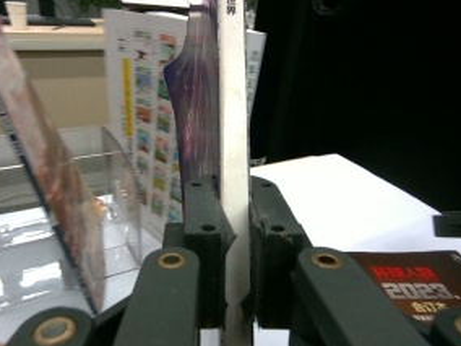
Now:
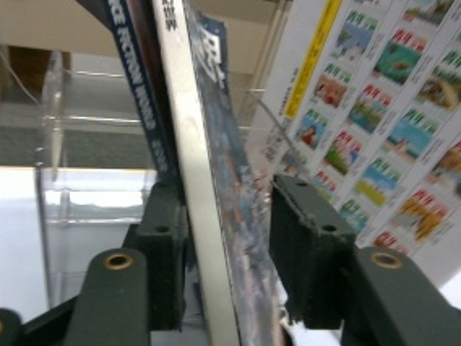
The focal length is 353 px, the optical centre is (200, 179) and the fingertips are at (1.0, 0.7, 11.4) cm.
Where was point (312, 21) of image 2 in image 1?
[120, 76]
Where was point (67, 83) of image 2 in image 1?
out of view
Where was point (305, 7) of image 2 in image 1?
[113, 69]
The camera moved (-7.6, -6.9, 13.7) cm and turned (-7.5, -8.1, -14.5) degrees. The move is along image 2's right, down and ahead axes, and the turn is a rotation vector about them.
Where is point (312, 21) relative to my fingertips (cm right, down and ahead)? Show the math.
In image 1: (120, 76)
Lens distortion: small
Without the rotation = (120, 76) rotated by (7.5, 8.1, 14.5) degrees = (203, 15)
Parallax in x = 203 − 312 = -109 px
Pixels from centre = 203 − 200 = 3 px
Depth = (focal length × move right − pixels from centre × move ahead) ÷ parallax = (353 × (-7.6) − 3 × 13.7) ÷ (-109) = (-2682.8 − 41.1) ÷ (-109) = -2723.9 ÷ (-109) = 25.0 cm
Right of the camera = (x − centre x) × depth ÷ focal length = (312 − 200) × 25.0 ÷ 353 = 7.9 cm
Down from the camera = (y − centre y) × depth ÷ focal length = (21 − 179) × 25.0 ÷ 353 = -11.2 cm
From the fingertips = (right, down, depth) − fingertips = (7.9, -11.2, 25.0) − (1.0, 0.7, 11.4) = (6.9, -11.9, 13.6) cm
Would the fingertips close on that exact spot? no
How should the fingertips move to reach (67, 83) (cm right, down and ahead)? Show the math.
In image 1: out of view, so can't triangulate
Estimated depth ≈ 26.7 cm
Right of the camera = (x − centre x) × depth ÷ focal length = (67 − 200) × 26.7 ÷ 353 = -10.1 cm
Down from the camera = (y − centre y) × depth ÷ focal length = (83 − 179) × 26.7 ÷ 353 = -7.3 cm
From the fingertips = (right, down, depth) − fingertips = (-10.1, -7.3, 26.7) − (1.0, 0.7, 11.4) = (-11.1, -8.0, 15.3) cm
Would the fingertips close on that exact spot? no
